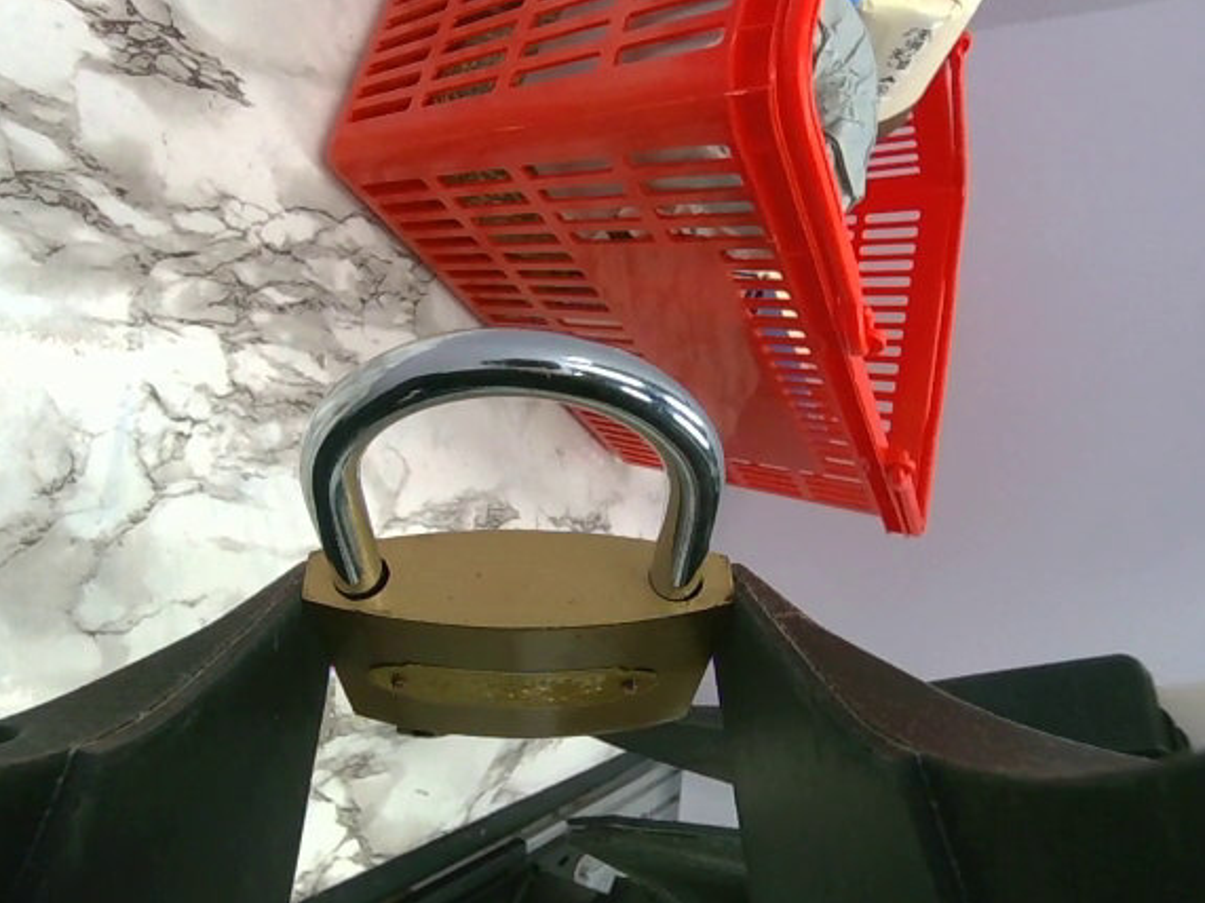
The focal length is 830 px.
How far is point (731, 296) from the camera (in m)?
0.372
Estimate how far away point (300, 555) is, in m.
0.405
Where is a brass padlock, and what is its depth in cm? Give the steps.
Position in the image: (492, 633)
Opposite edges: (322, 536), (713, 529)
Size in pixels = √((713 - 322)² + (536 - 529)²) = 391 px
True size ≈ 5.5 cm
Distance = focal length · true size / size in pixels = 830 · 5.5 / 391 = 11.7 cm
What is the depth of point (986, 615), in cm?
72.2
